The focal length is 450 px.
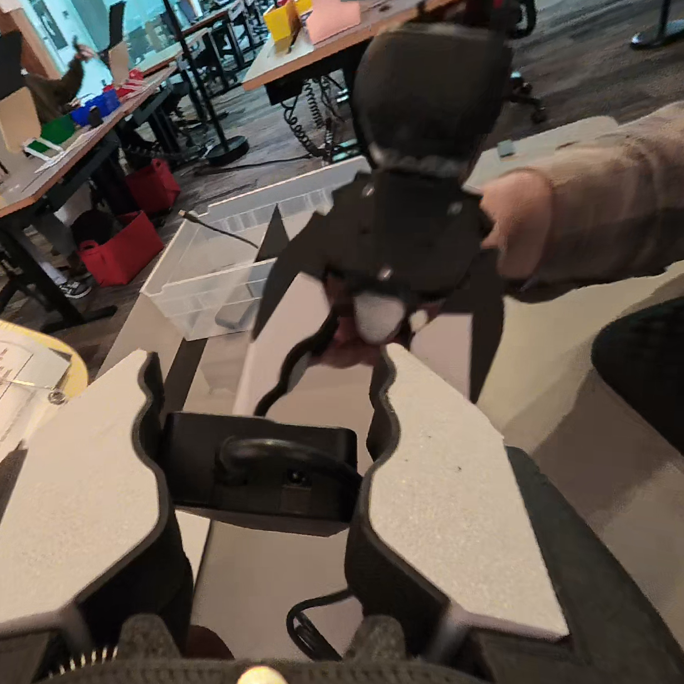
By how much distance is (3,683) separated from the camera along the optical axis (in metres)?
0.043

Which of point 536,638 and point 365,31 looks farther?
point 365,31

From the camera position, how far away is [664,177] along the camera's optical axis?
333 millimetres

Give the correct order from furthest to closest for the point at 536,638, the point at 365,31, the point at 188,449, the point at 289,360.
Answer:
1. the point at 365,31
2. the point at 289,360
3. the point at 188,449
4. the point at 536,638

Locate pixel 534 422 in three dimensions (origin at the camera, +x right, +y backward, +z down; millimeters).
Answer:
(151, -394, 68)

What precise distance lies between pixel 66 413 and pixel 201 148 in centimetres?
442.9

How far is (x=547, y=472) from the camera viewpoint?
1.179ft

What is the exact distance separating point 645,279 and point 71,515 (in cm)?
54.3

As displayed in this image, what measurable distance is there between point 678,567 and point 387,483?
309 mm

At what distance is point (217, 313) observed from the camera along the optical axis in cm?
58.2

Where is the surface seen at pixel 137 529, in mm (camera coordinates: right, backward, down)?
(-33, -64, 30)

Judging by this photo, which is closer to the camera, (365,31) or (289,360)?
(289,360)

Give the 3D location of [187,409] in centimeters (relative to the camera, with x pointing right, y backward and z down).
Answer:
(-19.0, -51.7, 8.3)

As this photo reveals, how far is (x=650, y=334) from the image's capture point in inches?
16.03

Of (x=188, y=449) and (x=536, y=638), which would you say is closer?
(x=536, y=638)

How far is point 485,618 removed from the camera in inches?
2.40

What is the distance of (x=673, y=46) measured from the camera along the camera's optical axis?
8.810 feet

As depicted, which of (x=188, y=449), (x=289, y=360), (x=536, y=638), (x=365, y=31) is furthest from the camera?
(x=365, y=31)

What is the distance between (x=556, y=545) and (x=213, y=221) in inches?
28.13

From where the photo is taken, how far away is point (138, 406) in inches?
3.61

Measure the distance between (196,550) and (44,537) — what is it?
35.4 cm

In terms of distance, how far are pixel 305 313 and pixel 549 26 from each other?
4104 mm

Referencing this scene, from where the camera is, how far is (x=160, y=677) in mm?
44
